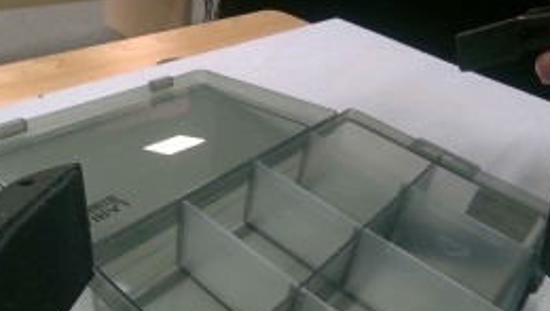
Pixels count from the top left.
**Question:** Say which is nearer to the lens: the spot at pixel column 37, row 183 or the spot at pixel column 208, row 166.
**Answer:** The spot at pixel column 37, row 183.

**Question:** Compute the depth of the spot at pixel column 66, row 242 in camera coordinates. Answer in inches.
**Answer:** About 3.1 inches.

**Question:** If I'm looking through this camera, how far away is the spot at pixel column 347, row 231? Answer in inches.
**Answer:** About 8.2 inches.

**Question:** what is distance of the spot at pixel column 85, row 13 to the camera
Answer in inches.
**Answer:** About 86.2 inches.

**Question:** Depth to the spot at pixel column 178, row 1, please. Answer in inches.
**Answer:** About 70.8 inches.

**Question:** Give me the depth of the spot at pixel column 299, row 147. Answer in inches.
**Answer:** About 10.3 inches.

